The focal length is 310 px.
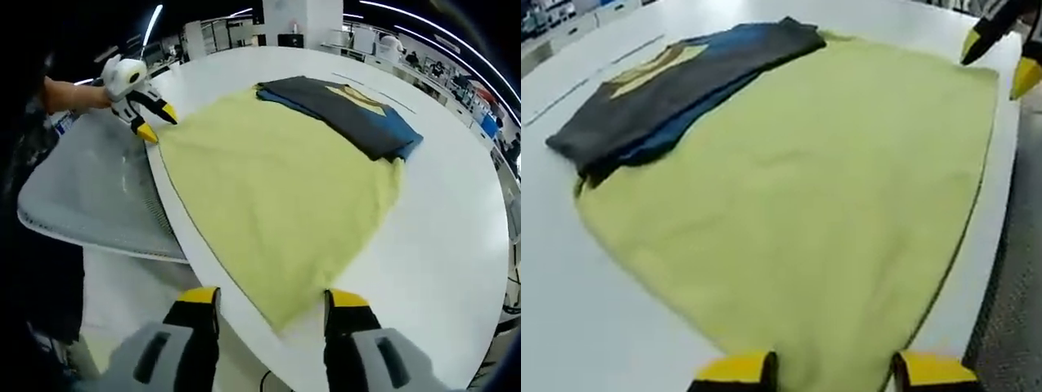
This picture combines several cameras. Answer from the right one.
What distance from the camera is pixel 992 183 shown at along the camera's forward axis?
17.5 cm

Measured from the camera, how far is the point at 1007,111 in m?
0.236

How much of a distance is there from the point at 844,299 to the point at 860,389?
43 mm

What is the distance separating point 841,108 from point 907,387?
0.685 feet

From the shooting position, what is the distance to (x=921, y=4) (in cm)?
56.1

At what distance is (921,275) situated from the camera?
0.139 m

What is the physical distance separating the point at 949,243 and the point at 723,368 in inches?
5.08

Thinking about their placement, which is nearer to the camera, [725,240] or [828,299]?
[828,299]

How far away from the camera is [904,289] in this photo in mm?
135

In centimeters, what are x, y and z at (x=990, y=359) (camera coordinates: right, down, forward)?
(9.9, 7.8, 11.0)

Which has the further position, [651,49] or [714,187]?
[651,49]

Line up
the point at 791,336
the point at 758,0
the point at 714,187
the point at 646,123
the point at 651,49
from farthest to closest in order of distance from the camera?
the point at 758,0 > the point at 651,49 > the point at 646,123 > the point at 714,187 > the point at 791,336

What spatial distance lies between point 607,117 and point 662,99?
2.61 inches

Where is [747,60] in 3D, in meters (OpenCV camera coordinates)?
(-0.041, -0.148, 0.323)

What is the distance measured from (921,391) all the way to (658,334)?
0.121 meters

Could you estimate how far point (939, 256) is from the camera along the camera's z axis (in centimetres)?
14.5

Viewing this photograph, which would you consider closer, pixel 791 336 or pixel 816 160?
pixel 791 336

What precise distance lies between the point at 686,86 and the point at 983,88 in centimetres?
30.6

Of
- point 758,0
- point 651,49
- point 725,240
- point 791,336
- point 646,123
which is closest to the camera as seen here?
point 791,336

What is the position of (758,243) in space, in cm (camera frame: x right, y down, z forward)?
(-1.2, 2.4, 16.2)

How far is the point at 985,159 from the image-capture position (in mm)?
191

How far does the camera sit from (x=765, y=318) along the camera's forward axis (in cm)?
13.3

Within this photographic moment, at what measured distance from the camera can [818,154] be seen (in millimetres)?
204
